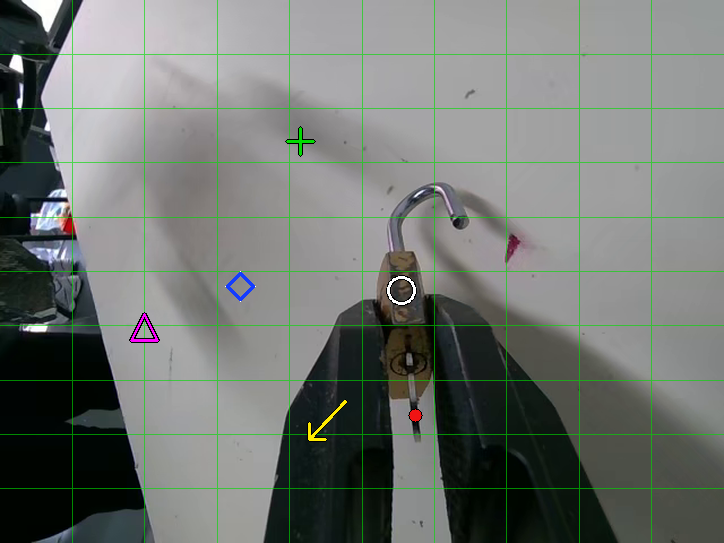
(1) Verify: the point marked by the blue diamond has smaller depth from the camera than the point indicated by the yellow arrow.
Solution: No
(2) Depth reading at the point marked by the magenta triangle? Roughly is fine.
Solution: Roughly 8in from the viewpoint.
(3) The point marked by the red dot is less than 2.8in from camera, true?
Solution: No
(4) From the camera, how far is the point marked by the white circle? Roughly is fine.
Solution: It's roughly 4in from the lens.
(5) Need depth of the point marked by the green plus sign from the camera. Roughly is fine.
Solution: 6in from the camera.
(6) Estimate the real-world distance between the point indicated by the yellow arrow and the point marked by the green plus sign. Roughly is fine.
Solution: My estimate is 5in.
